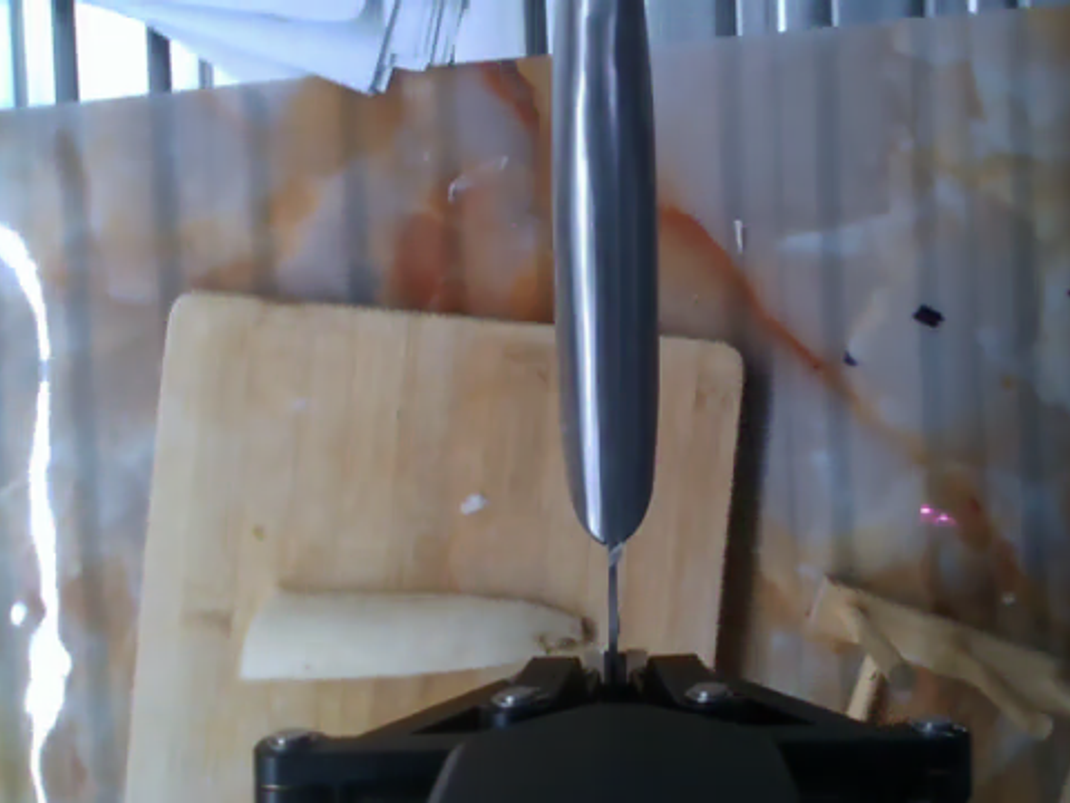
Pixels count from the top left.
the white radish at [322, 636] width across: 3.3 centimeters
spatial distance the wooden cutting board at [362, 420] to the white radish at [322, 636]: 8.7 centimeters
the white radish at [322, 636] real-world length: 13.8 centimeters
